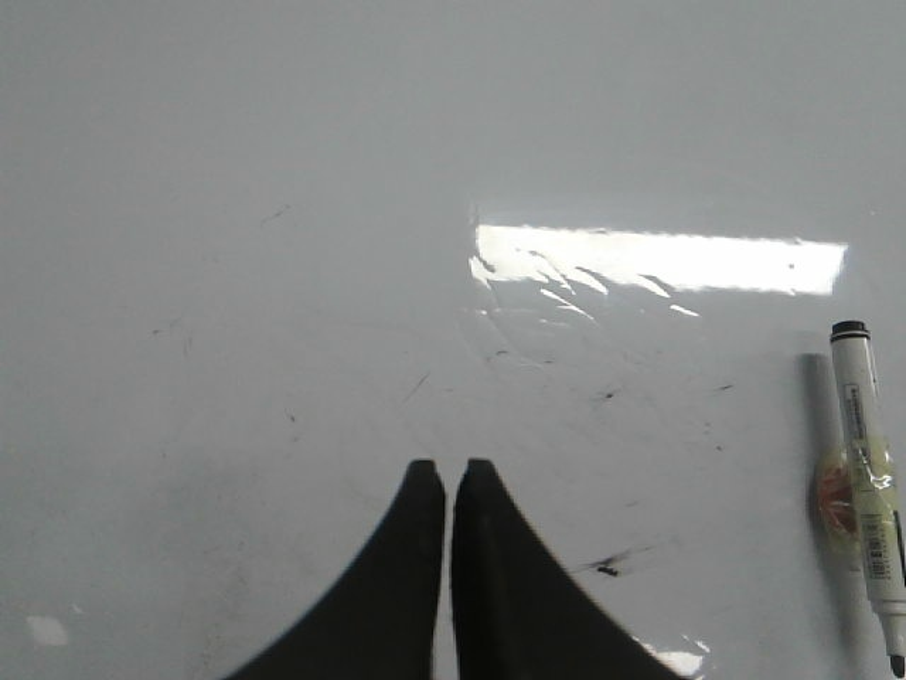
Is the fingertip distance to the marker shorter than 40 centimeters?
Yes
